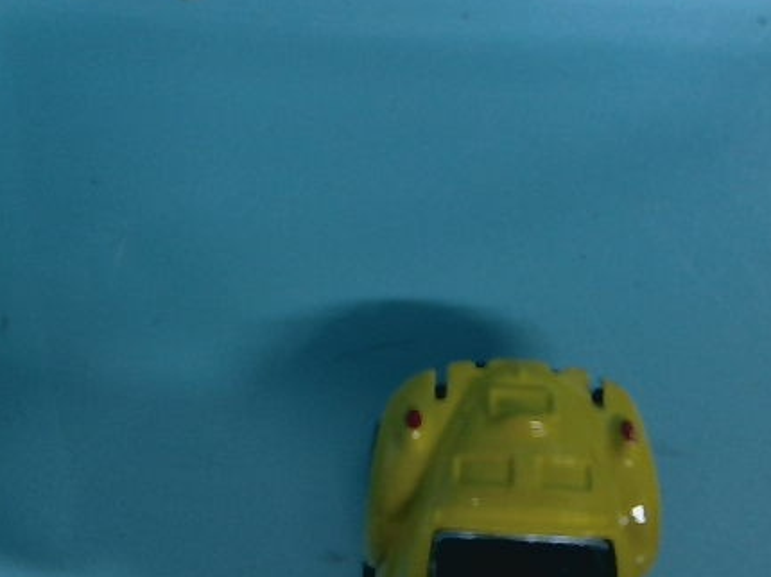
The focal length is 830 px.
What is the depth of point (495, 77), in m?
0.145
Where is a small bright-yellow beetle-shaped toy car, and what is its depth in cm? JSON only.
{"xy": [515, 525], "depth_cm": 11.0}
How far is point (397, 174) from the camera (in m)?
0.150
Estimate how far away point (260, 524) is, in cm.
17.0
